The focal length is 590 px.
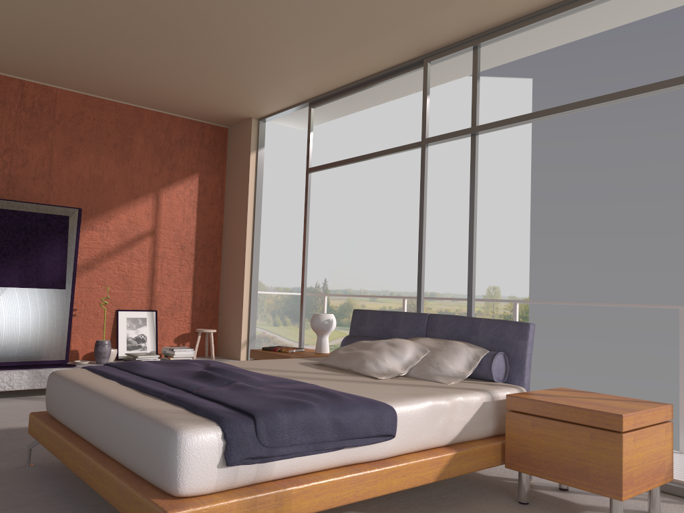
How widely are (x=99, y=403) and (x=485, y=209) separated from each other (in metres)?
22.7

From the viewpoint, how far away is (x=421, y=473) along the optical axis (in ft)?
9.15

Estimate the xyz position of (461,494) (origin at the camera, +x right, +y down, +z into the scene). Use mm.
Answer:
(653, 1303, 3242)

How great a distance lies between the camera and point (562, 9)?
412 cm

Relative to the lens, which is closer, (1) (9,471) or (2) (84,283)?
(1) (9,471)

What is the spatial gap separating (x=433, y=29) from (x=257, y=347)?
20250mm

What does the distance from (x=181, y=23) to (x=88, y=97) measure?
7.63ft

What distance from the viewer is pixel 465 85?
964 inches

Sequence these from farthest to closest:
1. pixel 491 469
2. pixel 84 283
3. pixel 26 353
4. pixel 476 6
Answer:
pixel 84 283 → pixel 26 353 → pixel 476 6 → pixel 491 469

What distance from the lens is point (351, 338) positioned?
465cm

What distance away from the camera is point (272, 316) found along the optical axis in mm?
23775

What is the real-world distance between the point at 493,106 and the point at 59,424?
2368 centimetres

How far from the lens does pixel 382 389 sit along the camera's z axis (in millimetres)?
3156

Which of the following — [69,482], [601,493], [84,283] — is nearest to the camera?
[601,493]

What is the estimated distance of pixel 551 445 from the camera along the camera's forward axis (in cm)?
296

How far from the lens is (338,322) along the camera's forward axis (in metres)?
23.8

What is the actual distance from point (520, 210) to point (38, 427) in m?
22.8

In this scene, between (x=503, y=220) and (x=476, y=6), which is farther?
(x=503, y=220)

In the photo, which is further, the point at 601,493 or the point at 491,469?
the point at 491,469

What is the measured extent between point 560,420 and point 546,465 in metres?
0.24

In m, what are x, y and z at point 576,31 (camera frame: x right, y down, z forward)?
(1.80, -1.73, 4.57)

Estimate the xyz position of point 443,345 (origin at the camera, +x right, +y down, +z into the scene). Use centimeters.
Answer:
(66, 57, 382)

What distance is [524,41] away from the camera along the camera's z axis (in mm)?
4763
